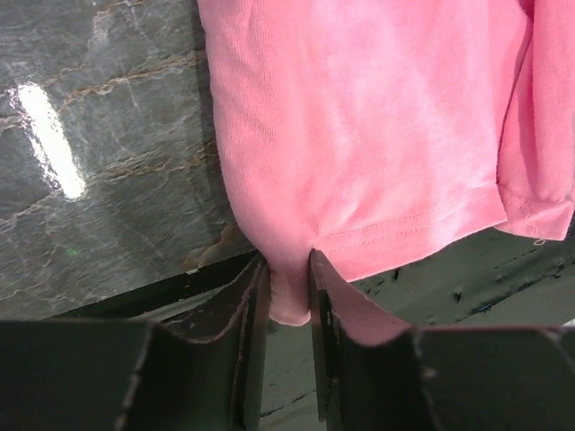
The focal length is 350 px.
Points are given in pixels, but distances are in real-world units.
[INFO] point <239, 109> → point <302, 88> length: 2.4 cm.
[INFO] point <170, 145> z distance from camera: 11.9 cm.
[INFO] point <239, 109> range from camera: 11.3 cm.
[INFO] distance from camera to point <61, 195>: 11.1 cm.
